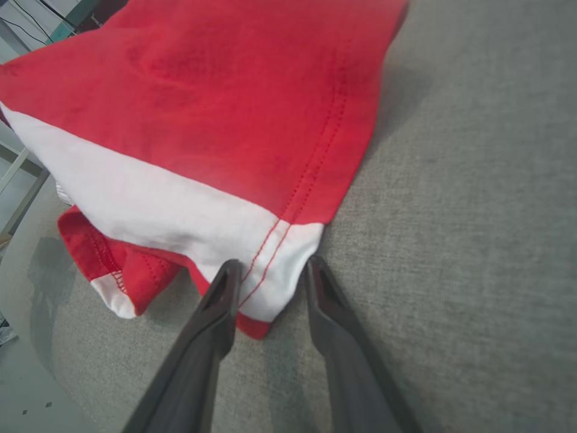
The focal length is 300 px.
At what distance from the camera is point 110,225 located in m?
0.11

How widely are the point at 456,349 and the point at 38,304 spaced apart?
0.32 meters

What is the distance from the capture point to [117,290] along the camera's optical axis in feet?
0.41

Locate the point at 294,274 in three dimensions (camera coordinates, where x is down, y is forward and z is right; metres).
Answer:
(0.019, 0.095, 0.002)

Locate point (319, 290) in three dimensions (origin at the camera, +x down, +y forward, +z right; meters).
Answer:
(0.021, 0.082, 0.009)

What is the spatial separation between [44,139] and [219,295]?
0.13 metres

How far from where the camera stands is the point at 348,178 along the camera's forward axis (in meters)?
0.10

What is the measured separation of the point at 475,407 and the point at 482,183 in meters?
0.06

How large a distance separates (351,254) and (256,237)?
32 mm

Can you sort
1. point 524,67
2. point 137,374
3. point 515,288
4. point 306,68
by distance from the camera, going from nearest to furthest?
point 515,288 → point 524,67 → point 306,68 → point 137,374

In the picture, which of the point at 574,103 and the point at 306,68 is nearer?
the point at 574,103

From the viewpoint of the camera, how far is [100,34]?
0.16m

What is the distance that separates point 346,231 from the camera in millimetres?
100

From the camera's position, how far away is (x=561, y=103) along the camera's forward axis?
0.08 meters

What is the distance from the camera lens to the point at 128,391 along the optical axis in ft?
0.45

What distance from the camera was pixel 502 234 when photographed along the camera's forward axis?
77mm

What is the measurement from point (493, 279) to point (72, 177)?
15.4 centimetres

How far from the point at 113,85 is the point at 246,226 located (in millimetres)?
100

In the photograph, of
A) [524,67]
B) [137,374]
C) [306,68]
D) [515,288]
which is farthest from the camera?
[137,374]

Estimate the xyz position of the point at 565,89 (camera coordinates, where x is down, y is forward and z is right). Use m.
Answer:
(-0.034, 0.083, 0.074)

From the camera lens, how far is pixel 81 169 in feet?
0.40

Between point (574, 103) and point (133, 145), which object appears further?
point (133, 145)

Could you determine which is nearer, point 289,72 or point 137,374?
point 289,72
